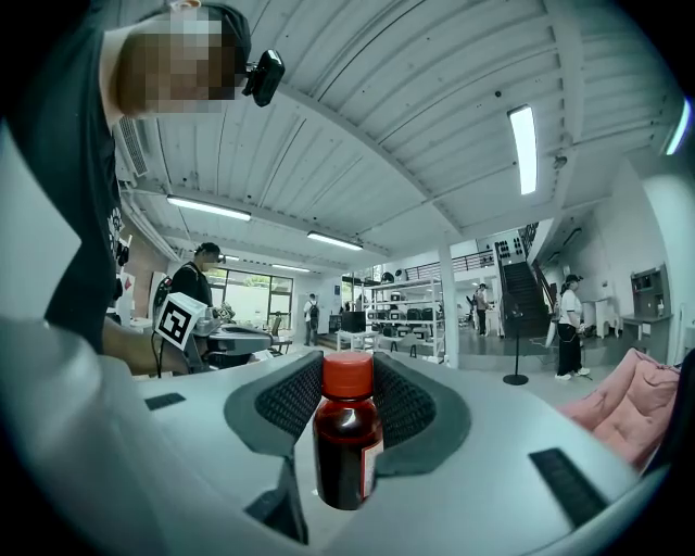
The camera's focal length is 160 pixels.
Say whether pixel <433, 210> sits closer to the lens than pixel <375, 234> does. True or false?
true
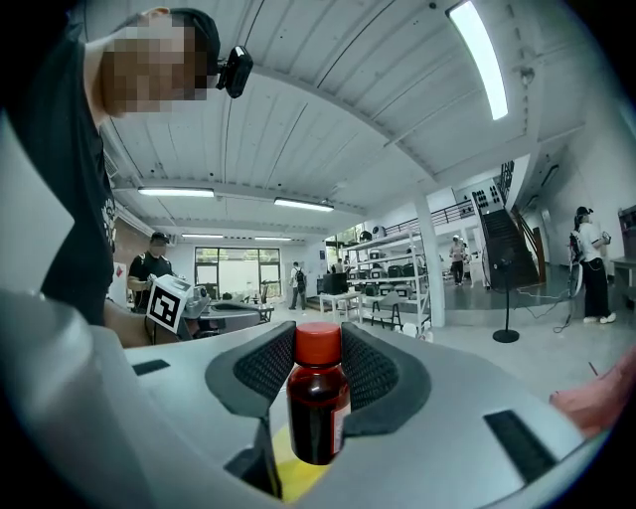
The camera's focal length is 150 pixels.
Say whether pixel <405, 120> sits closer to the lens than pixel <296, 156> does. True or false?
true
